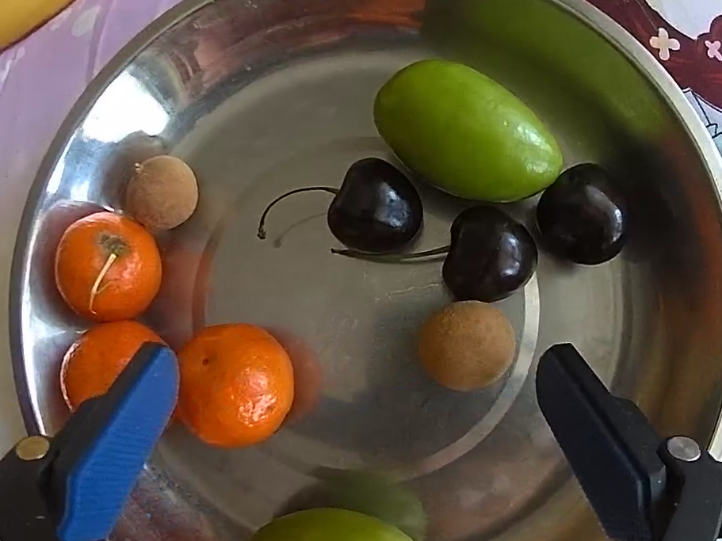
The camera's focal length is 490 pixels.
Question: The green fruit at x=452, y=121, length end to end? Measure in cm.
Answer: 5.3 cm

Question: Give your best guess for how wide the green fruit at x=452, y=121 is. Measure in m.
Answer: 0.034 m

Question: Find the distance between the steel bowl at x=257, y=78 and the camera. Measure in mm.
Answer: 170 mm

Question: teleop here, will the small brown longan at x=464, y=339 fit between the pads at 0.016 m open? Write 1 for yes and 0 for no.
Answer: 0

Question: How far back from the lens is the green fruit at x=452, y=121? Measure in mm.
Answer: 127 mm

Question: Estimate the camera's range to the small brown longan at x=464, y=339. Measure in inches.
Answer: 4.8 in

